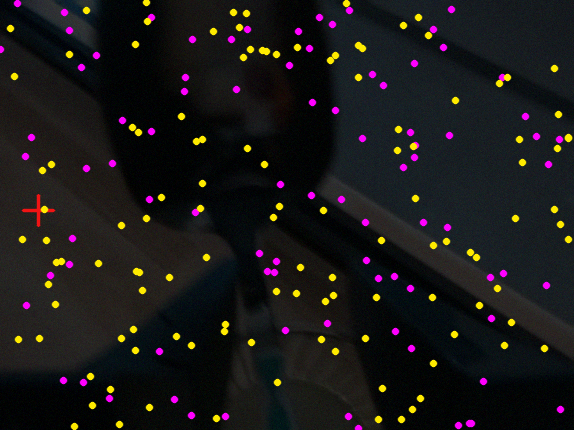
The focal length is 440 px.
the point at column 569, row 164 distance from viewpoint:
127.9 centimeters
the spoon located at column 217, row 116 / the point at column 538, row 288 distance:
121.8 centimeters
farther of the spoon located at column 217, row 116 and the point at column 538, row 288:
the point at column 538, row 288
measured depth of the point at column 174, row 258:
23.0 centimeters
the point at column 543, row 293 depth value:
111.1 centimeters
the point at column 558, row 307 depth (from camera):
109.5 centimeters
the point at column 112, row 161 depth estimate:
25.8 centimeters
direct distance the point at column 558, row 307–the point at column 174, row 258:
114.1 centimeters
